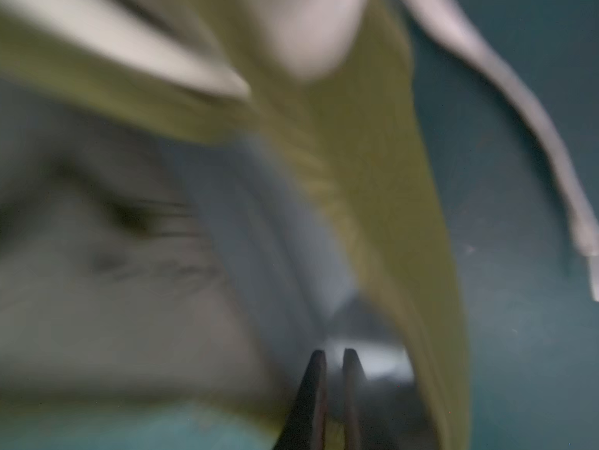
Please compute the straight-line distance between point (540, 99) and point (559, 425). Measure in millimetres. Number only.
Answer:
168
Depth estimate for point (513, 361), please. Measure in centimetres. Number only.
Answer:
13.1
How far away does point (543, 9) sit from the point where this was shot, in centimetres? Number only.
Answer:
9.5
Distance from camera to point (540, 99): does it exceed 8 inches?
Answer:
No
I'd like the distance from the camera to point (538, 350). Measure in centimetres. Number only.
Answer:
12.7
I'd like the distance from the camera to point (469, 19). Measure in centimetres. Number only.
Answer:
9.9
